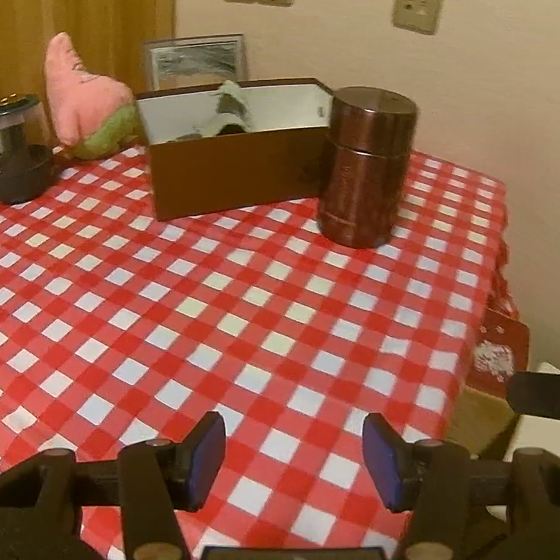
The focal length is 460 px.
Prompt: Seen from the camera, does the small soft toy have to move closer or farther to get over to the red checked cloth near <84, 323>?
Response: closer

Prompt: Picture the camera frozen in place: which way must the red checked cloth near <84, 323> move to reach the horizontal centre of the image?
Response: right

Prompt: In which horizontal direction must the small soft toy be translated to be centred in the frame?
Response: right

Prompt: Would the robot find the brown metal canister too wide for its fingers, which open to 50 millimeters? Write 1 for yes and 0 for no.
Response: 1

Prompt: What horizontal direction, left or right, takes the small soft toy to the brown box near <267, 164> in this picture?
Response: right

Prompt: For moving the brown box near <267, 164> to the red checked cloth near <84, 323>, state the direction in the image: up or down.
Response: down

